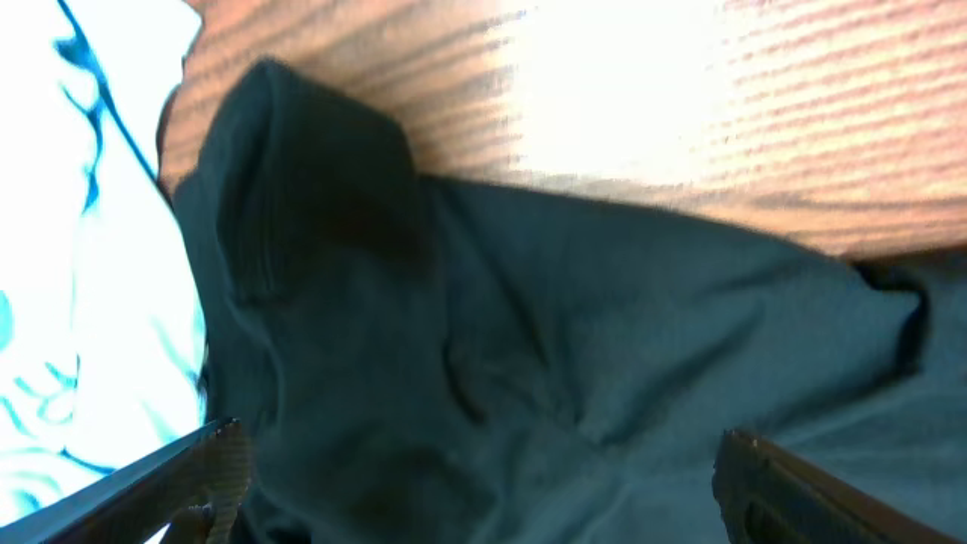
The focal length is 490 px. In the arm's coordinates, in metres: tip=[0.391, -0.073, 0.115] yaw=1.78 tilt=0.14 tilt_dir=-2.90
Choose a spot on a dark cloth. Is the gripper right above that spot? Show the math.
Dark cloth: at (499, 348)
Spot straight below the gripper: (485, 264)
Gap right in the picture ≈ 0.007 m
Gap up in the picture ≈ -0.040 m
Picture right, in the arm's axes = (cos(yaw), sin(yaw)) = (cos(1.78), sin(1.78)) = (-0.208, 0.978)
Picture up, in the arm's axes = (-sin(yaw), cos(yaw)) = (-0.978, -0.208)
Move = gap right * picture right + gap up * picture up = 0.007 * (-0.208, 0.978) + (-0.040) * (-0.978, -0.208) = (0.038, 0.015) m
Goal = tip + move = (0.391, -0.073) + (0.038, 0.015) = (0.429, -0.058) m
Length of the move = sqrt(0.038^2 + 0.015^2) = 0.041 m
Lined up (within 0.02 m)? 0.041 >= 0.02, so no
